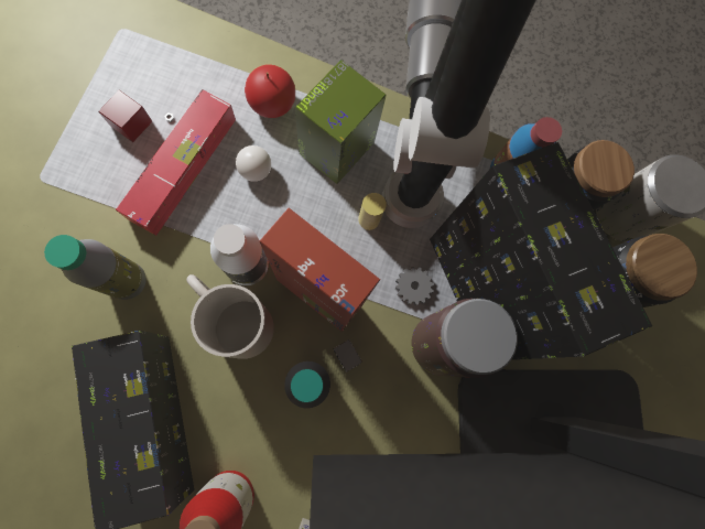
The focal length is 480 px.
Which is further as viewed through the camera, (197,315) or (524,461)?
(197,315)

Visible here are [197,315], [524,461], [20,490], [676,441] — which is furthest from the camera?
[20,490]

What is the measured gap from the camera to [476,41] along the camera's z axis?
0.328 metres

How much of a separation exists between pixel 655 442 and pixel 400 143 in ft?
1.122

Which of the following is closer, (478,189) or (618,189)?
(478,189)

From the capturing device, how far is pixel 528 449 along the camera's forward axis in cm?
55.4

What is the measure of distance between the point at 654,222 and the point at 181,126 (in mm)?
562

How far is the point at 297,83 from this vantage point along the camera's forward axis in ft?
2.110

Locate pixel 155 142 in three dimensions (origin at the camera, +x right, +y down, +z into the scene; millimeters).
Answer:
(-249, -154, 610)

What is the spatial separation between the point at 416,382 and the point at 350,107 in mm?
322

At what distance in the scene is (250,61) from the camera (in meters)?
0.645

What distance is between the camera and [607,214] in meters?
0.605

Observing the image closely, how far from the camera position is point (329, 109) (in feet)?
1.676

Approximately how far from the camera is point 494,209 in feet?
1.355

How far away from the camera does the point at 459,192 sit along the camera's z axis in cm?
62.5

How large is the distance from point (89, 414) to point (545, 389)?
1.601 feet

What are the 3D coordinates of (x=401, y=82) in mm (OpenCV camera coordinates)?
(140, -522, 1381)
